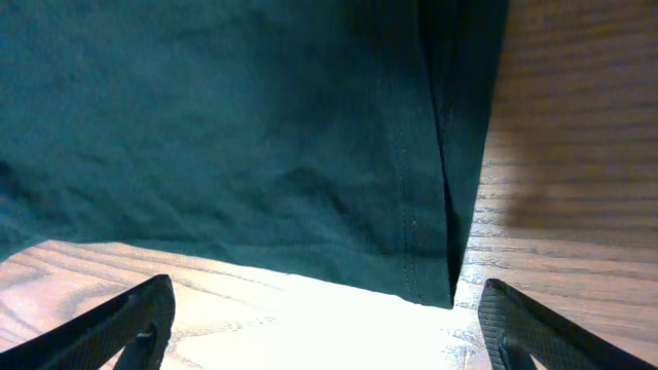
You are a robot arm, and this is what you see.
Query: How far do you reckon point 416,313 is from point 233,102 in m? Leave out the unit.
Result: 0.112
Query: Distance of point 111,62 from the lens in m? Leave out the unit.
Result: 0.146
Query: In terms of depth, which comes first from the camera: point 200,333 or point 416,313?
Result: point 416,313
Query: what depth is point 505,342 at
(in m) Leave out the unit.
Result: 0.083
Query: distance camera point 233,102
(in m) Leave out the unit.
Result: 0.130
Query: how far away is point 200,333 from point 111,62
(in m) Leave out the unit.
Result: 0.150
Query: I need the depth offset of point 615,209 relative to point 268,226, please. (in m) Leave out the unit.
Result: -0.046
